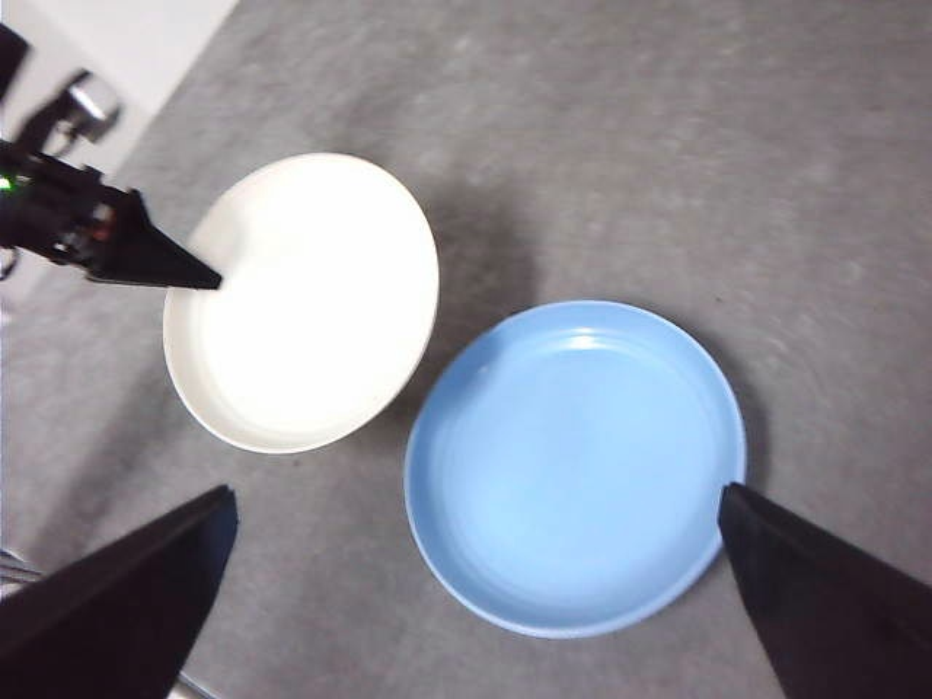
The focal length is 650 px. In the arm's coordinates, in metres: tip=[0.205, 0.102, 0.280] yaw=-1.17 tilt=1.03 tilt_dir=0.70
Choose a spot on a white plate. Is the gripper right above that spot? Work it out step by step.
White plate: pixel (299, 322)
Going straight down, the gripper lands at: (709, 683)
Offset right in the picture: about -0.220 m
Offset up in the picture: about 0.220 m
Picture right, in the arm's axes = (cos(yaw), sin(yaw)) = (cos(-1.17), sin(-1.17)) = (0.390, -0.921)
Picture up, in the arm's axes = (-sin(yaw), cos(yaw)) = (0.921, 0.390)
Move = offset right * picture right + offset up * picture up = -0.220 * (0.390, -0.921) + 0.220 * (0.921, 0.390) = (0.117, 0.288) m
Target = tip + move = (0.205, 0.102) + (0.117, 0.288) = (0.322, 0.390) m
Distance to move = sqrt(0.117^2 + 0.288^2) = 0.311 m
Lined up (within 0.02 m)? 0.311 >= 0.02, so no
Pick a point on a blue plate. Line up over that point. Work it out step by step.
Blue plate: pixel (575, 466)
Going straight down, the gripper lands at: (709, 683)
Offset right in the picture: about -0.054 m
Offset up in the picture: about 0.116 m
Picture right, in the arm's axes = (cos(yaw), sin(yaw)) = (cos(-1.17), sin(-1.17)) = (0.390, -0.921)
Picture up, in the arm's axes = (-sin(yaw), cos(yaw)) = (0.921, 0.390)
Move = offset right * picture right + offset up * picture up = -0.054 * (0.390, -0.921) + 0.116 * (0.921, 0.390) = (0.086, 0.095) m
Target = tip + move = (0.205, 0.102) + (0.086, 0.095) = (0.291, 0.197) m
Distance to move = sqrt(0.086^2 + 0.095^2) = 0.128 m
Lined up before the move (within 0.02 m)? 0.128 >= 0.02, so no
